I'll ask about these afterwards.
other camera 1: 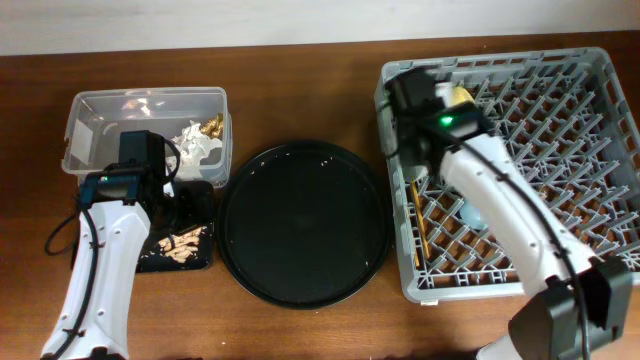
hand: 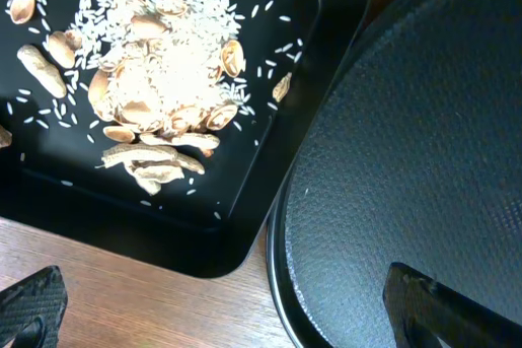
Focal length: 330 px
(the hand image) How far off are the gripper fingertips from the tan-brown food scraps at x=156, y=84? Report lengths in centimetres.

12.7 centimetres

